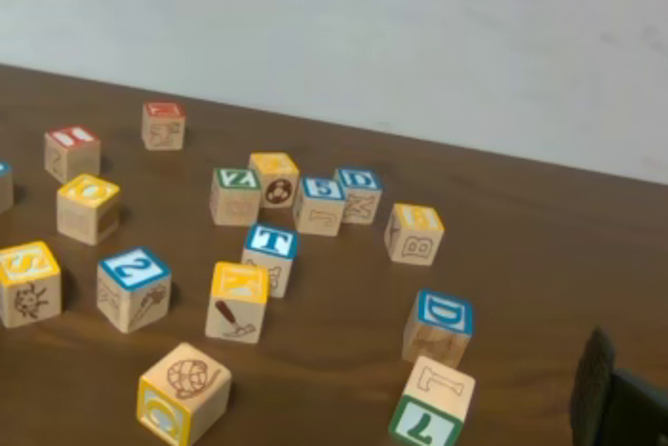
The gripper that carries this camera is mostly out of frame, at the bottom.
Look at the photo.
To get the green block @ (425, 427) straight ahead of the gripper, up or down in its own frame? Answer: down
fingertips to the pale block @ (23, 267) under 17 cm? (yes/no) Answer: No
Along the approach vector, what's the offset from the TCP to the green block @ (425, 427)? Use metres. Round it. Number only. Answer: 0.15
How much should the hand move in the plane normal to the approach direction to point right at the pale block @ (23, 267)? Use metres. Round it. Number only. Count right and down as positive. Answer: -0.12, 0.09
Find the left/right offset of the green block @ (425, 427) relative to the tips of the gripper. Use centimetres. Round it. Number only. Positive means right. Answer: 8
